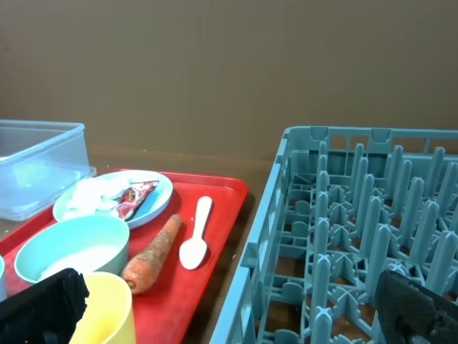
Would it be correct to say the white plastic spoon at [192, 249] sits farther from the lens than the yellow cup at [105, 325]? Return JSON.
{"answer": "yes"}
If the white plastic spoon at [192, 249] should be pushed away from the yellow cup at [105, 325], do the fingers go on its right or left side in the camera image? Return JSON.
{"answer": "left"}
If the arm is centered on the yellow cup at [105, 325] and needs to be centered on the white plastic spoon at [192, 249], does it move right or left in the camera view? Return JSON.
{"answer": "right"}
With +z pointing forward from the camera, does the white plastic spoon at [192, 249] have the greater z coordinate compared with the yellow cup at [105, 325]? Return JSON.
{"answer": "yes"}
